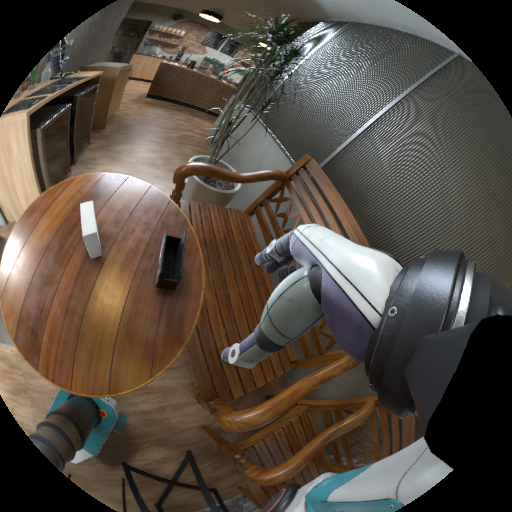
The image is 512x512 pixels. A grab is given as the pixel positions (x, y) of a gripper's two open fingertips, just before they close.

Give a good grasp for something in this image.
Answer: [[79, 228], [99, 222]]

